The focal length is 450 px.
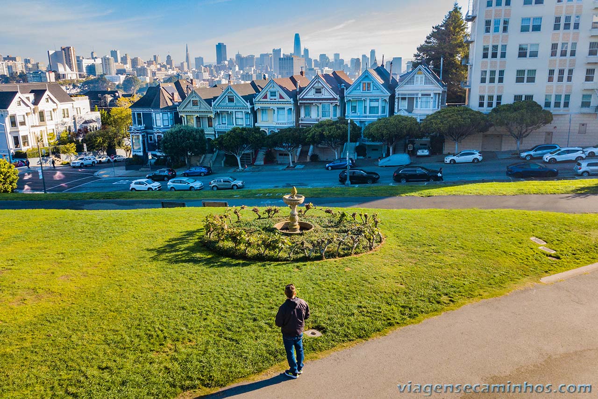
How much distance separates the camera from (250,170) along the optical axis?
58.5 meters

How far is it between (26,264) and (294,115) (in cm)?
4991

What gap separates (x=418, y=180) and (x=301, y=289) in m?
28.7

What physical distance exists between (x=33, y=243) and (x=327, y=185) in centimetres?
2850

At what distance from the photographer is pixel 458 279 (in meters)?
15.3

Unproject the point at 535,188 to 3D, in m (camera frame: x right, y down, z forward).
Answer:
(15.63, -0.69, 29.86)

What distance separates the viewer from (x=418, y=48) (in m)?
70.2

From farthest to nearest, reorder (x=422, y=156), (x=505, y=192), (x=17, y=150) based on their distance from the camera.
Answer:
(x=17, y=150), (x=422, y=156), (x=505, y=192)

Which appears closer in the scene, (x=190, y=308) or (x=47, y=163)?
(x=190, y=308)

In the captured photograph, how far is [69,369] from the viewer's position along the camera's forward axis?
10625mm

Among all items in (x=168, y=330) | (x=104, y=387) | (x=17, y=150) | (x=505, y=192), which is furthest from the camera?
(x=17, y=150)

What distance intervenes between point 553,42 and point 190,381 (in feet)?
188

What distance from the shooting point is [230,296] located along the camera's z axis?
14055mm

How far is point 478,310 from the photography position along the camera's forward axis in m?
13.3

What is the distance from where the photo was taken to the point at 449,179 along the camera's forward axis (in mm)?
42000

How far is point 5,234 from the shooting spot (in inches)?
853

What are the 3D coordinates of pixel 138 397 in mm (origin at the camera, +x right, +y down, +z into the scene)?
(-3477, 4287, 9797)

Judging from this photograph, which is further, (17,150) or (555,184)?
(17,150)

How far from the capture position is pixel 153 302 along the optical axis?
13719 millimetres

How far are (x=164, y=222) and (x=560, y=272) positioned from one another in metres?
17.8

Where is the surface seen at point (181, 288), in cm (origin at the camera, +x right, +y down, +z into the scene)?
(-380, 291, 1469)

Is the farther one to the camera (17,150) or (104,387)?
(17,150)

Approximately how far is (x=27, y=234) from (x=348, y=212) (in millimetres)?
16121
